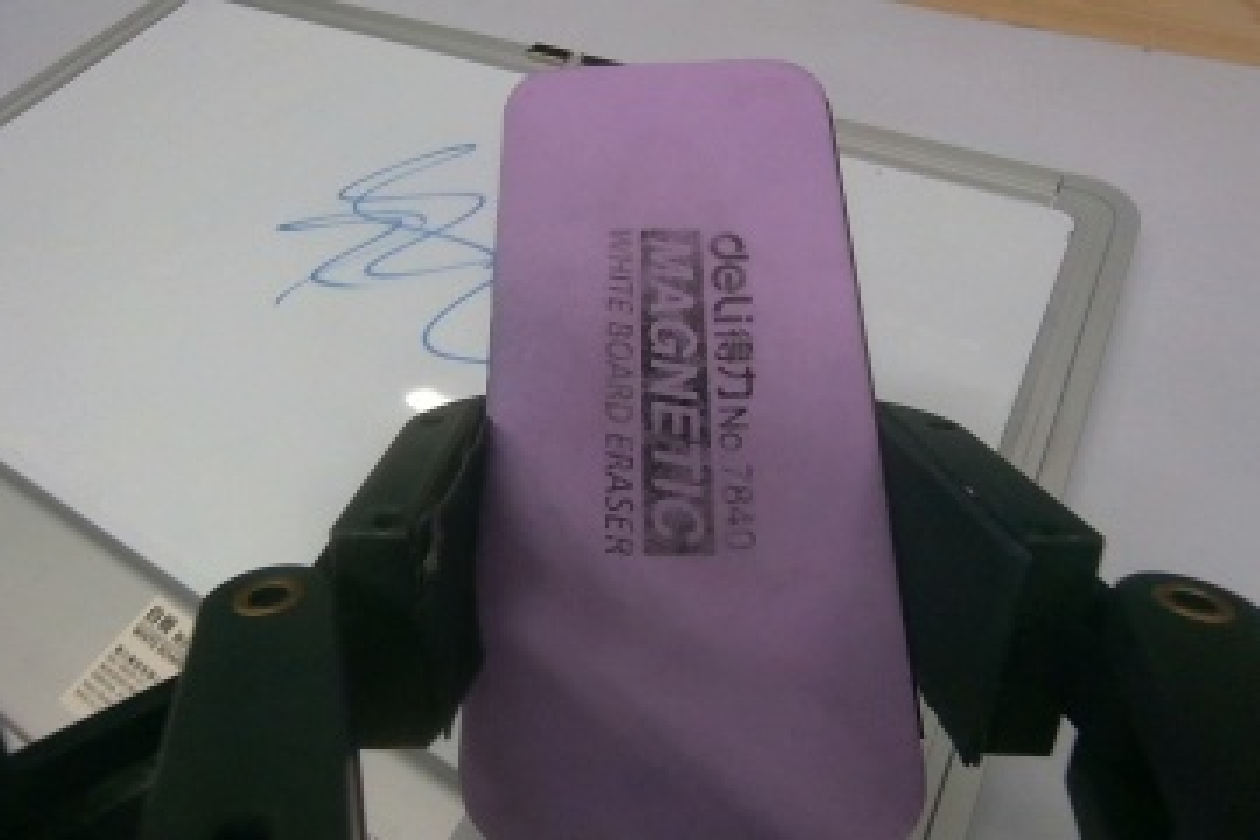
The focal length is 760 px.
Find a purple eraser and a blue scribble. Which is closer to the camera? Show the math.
Purple eraser: pixel (691, 708), depth: about 8.1 cm
Blue scribble: pixel (407, 246), depth: about 26.6 cm
Depths: 8.1 < 26.6
Closer: purple eraser
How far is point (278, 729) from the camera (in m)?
0.052
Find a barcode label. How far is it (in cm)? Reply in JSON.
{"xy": [141, 659], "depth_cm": 18.4}
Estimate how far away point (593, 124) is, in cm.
11.0
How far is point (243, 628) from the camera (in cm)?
6.2
